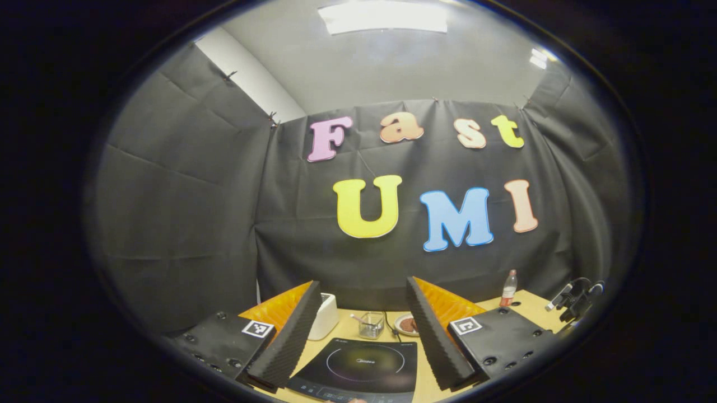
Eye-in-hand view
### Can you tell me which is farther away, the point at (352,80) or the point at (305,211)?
The point at (352,80)

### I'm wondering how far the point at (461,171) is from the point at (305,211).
869 mm

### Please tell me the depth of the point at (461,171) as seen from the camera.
814 mm

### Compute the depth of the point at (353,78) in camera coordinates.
1688 mm

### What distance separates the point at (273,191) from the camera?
1020 mm

